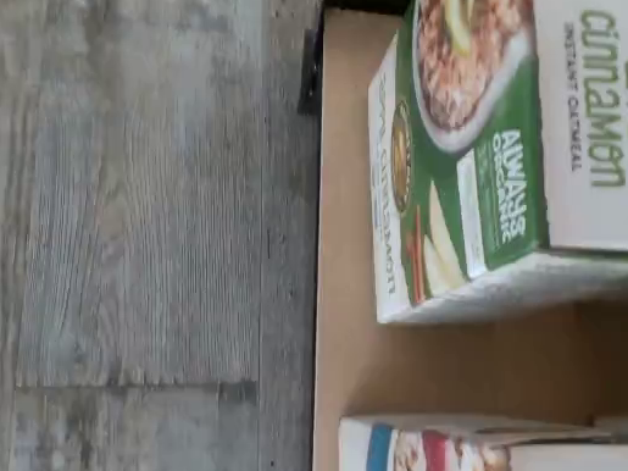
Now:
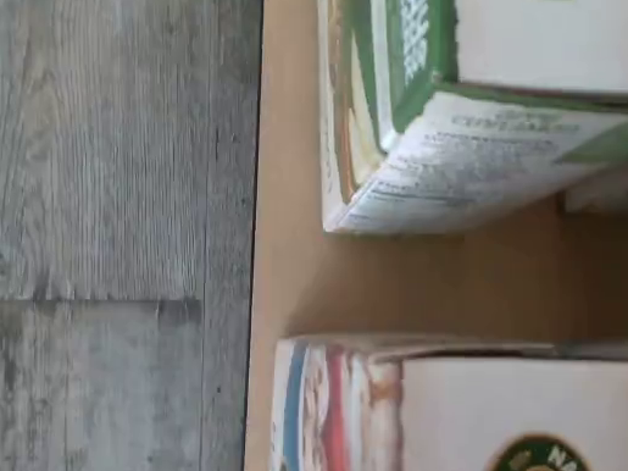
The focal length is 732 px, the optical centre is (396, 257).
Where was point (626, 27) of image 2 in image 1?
out of view
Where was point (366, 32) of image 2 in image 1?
[450, 187]
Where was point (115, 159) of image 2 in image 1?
[180, 258]
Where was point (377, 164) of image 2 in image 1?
[459, 285]
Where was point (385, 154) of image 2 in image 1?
[470, 280]
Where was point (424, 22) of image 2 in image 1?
[522, 205]
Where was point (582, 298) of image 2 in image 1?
[597, 377]
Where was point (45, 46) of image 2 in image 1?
[118, 161]
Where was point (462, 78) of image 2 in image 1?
[552, 244]
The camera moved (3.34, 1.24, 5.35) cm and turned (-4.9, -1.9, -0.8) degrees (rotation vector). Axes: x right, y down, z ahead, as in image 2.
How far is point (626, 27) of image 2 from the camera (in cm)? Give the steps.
Same point in image 1: out of view, so can't triangulate
Depth by eye ≈ 13.2 cm
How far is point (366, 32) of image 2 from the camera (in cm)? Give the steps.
Same point in image 1: (450, 187)
Lens distortion: small
With the camera's turn undone = (450, 187) rotated by (4.9, 1.9, 0.8) degrees = (477, 124)
Parallax in x = 477 − 366 = 111 px
Pixels from centre = 477 − 396 = 81 px
Depth = (focal length × move right − pixels from centre × move ahead) ÷ parallax = (732 × 3.34 − 81 × 5.35) ÷ 111 = (2444.88 − 433.35) ÷ 111 = 2011.53 ÷ 111 = 18.1 cm
